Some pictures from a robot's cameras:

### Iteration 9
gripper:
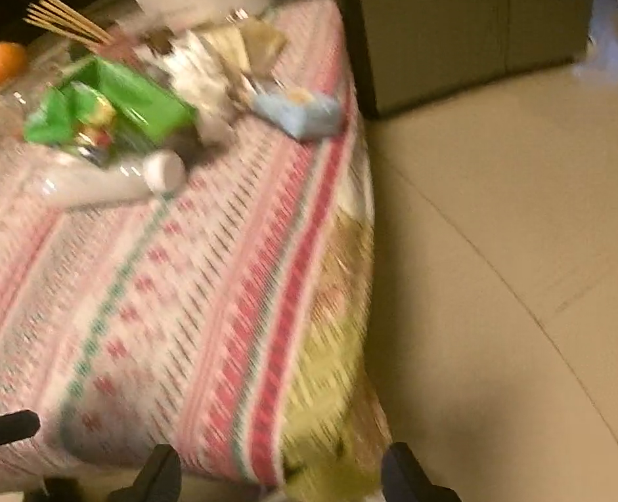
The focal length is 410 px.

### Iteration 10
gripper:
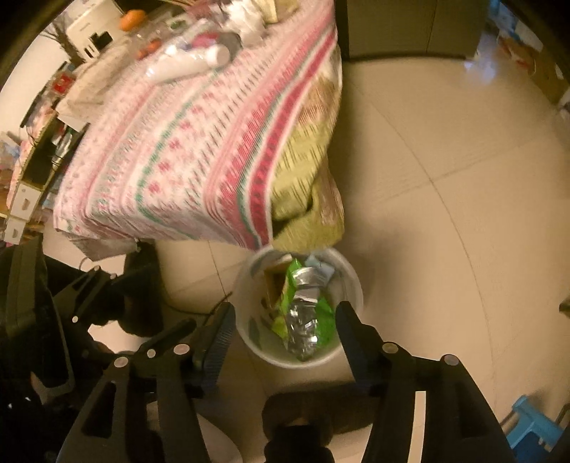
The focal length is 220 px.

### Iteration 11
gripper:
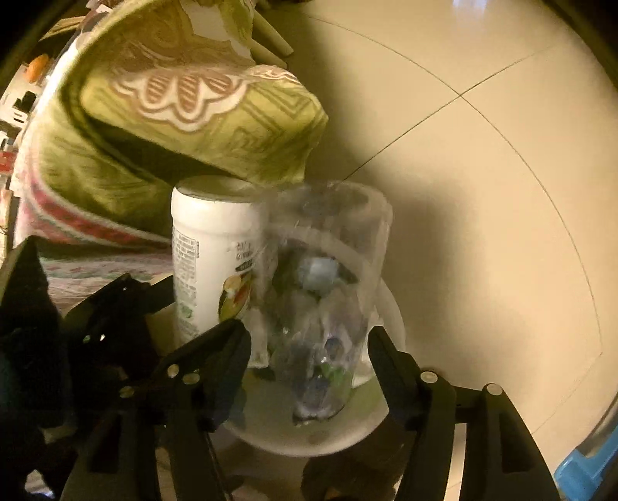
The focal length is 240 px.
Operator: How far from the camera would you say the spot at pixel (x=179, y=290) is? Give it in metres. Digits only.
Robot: 0.099
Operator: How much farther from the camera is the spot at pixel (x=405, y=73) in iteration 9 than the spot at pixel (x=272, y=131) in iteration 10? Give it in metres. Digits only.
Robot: 0.597
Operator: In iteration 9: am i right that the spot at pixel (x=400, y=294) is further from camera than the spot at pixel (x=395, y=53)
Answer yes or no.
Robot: No
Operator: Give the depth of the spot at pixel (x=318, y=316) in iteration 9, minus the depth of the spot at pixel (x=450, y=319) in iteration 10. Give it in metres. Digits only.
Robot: -0.148
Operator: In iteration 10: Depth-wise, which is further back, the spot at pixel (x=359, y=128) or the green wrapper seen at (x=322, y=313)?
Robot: spot at pixel (x=359, y=128)
